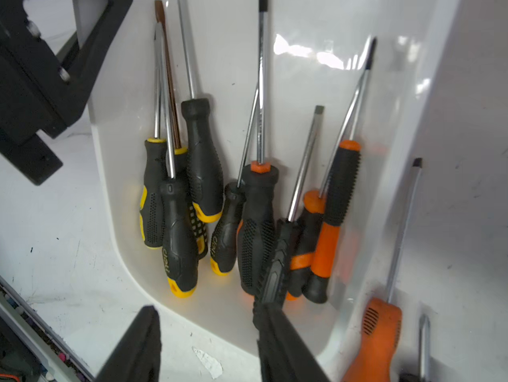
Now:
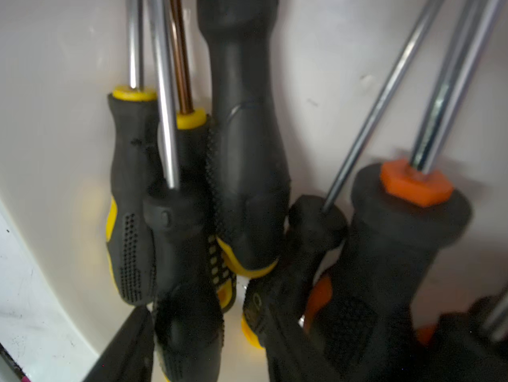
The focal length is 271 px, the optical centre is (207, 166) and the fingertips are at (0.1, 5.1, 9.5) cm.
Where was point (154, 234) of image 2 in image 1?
[164, 199]
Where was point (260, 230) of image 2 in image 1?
[209, 194]
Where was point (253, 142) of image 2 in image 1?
[204, 155]
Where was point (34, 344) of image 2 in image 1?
[73, 317]
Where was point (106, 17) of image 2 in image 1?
[145, 111]
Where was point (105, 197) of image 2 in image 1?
[140, 188]
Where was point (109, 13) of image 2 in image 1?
[146, 109]
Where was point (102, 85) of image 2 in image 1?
[142, 137]
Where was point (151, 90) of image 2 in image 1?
[163, 138]
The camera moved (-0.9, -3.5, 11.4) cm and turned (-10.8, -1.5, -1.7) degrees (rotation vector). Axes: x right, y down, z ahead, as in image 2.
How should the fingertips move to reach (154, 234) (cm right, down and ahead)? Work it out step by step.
In image 1: (164, 199)
Lens distortion: small
Corrected for the turn = (164, 199) rotated by (10.8, 1.5, 1.7) degrees = (171, 147)
Shift in y = 147 - 234 = -87 px
Pixels from centre = 147 - 166 = -19 px
Depth = (focal length · move down - pixels from centre · move ahead) / shift = (271 · (-3.5) - (-19) · 11.4) / (-87) = (-948.5 - (-216.6)) / (-87) = -731.9 / (-87) = 8.4 cm
Right of the camera = (x - centre x) · depth / focal length = (154 - 207) · 8.4 / 271 = -1.6 cm
Down from the camera = (y - centre y) · depth / focal length = (234 - 166) · 8.4 / 271 = 2.1 cm
From the fingertips = (right, down, depth) - fingertips = (-1.6, 2.1, 8.4) - (0.1, 5.1, 9.5) = (-1.7, -3.0, -1.1) cm
Would the fingertips close on that exact spot? no
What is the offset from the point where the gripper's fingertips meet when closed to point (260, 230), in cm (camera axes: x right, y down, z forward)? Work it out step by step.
In image 1: (209, 194)
Lens distortion: small
Corrected for the turn = (209, 194) rotated by (10.8, 1.5, 1.7) degrees = (216, 143)
Shift in y = 143 - 230 = -87 px
Pixels from centre = 143 - 166 = -23 px
Depth = (focal length · move down - pixels from centre · move ahead) / shift = (271 · (-3.5) - (-23) · 11.4) / (-87) = (-948.5 - (-262.2)) / (-87) = -686.3 / (-87) = 7.9 cm
Right of the camera ≈ 1.5 cm
Down from the camera ≈ 1.7 cm
From the fingertips = (right, down, depth) - fingertips = (1.5, 1.7, 7.9) - (0.1, 5.1, 9.5) = (1.4, -3.4, -1.6) cm
Would the fingertips close on that exact spot? no
